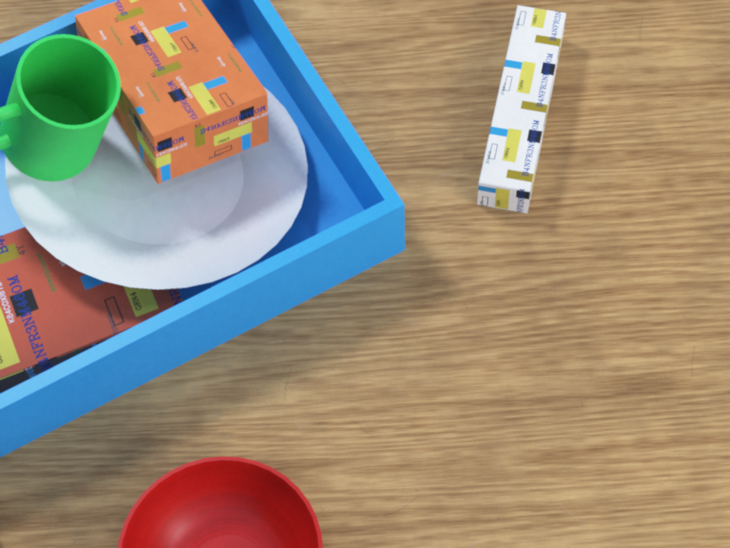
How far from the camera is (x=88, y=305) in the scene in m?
1.28

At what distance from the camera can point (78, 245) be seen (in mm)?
1271

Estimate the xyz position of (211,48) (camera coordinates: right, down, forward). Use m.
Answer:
(-0.124, -0.182, 1.303)

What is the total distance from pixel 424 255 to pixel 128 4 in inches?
12.58

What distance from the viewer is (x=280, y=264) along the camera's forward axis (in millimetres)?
1234

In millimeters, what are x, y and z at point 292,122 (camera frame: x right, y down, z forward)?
(-61, -127, 1358)

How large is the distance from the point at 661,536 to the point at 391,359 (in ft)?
0.81

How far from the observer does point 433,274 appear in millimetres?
1311

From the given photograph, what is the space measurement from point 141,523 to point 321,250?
247mm

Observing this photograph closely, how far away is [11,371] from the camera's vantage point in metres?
1.25

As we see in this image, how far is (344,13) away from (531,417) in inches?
16.27

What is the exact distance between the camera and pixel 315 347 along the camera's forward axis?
1.28 m

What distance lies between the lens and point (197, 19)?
4.341 feet

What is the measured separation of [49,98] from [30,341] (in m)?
0.21

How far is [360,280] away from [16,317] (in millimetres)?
275

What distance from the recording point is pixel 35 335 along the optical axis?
1266mm

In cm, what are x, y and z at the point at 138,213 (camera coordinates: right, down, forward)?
(-18.3, -4.9, 130.6)

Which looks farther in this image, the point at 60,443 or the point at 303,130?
the point at 303,130

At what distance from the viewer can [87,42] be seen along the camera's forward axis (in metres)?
1.24

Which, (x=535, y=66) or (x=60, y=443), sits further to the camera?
(x=535, y=66)
